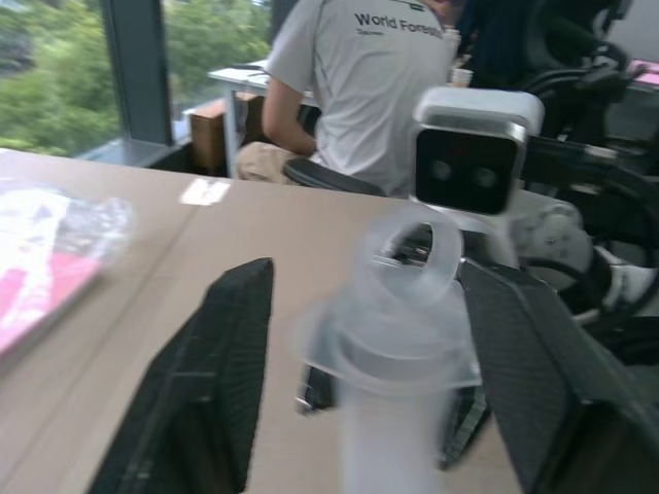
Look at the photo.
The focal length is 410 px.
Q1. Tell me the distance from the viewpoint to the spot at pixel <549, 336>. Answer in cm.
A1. 6.5 cm, roughly.

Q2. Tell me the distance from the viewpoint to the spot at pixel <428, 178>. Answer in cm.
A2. 15.9 cm, roughly.

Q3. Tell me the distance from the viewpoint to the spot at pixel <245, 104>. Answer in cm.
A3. 110.6 cm, roughly.

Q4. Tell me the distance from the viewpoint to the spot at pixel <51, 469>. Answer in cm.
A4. 25.2 cm, roughly.

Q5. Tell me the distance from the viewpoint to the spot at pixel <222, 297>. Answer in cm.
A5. 7.6 cm, roughly.

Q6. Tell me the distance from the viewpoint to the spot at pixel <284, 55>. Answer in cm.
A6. 91.9 cm, roughly.

